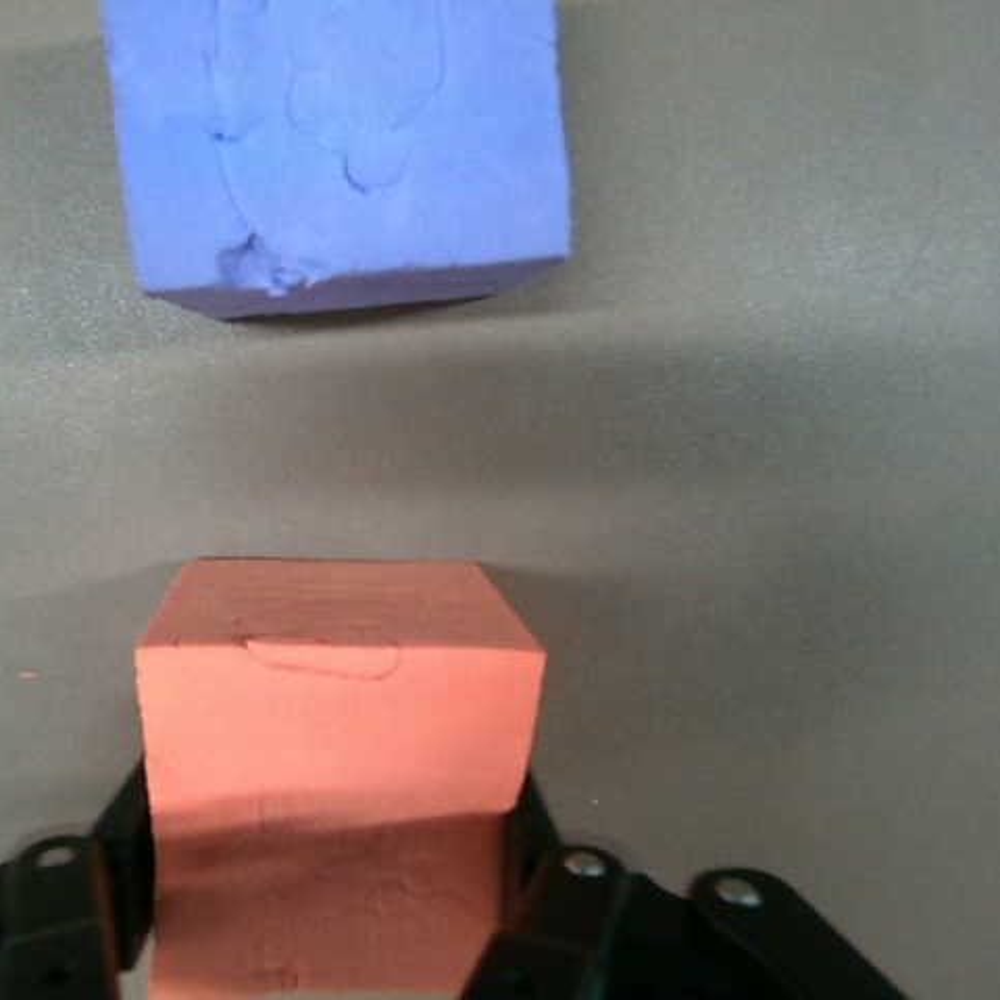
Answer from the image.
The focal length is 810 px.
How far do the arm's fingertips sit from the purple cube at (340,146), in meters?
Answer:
Roughly 0.124 meters
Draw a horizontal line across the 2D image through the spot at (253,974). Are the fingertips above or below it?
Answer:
Above
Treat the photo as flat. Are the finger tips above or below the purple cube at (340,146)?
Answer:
Below
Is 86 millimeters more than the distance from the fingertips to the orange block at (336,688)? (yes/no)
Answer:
Yes
